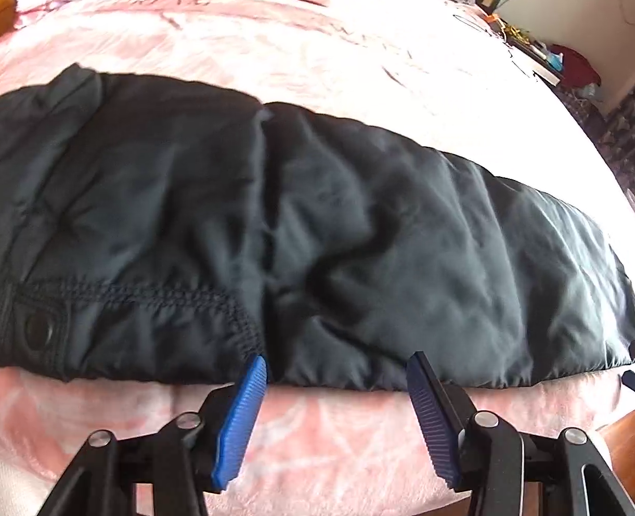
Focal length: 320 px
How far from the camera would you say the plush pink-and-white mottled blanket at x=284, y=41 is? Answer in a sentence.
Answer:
The plush pink-and-white mottled blanket at x=284, y=41 lies at roughly 34.1 centimetres from the camera.
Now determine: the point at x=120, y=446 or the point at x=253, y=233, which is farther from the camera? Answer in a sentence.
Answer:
Depth comparison of the point at x=120, y=446 and the point at x=253, y=233: the farther is the point at x=253, y=233.
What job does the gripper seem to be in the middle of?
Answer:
Probably folding or handling clothing
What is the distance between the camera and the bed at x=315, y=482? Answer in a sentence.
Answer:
The camera sees the bed at x=315, y=482 at a depth of 12.8 centimetres.
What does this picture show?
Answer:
A shiny black garment with stitched seams and a round button lies across a fuzzy pink and white blanket, with two blue-tipped gripper fingers in front of it.
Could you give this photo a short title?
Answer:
Black garment on a pink blanket
